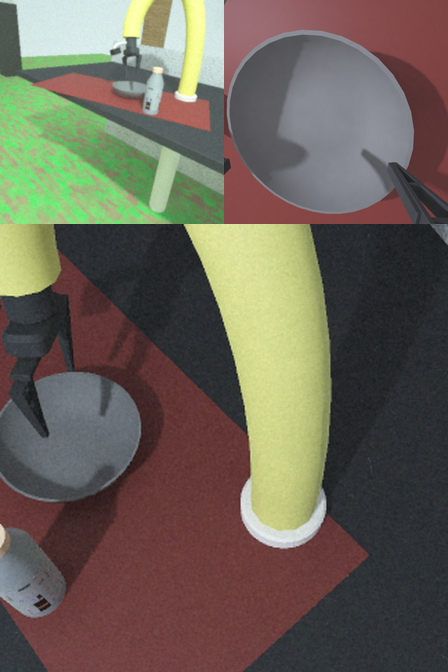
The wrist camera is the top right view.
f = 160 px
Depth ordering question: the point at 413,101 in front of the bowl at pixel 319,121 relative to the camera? yes
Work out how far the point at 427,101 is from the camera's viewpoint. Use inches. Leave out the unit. 5.6
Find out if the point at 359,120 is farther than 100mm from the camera yes
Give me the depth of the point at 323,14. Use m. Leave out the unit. 0.142
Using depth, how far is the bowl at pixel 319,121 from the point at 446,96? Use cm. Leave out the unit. 11.8
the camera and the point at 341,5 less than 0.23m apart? yes
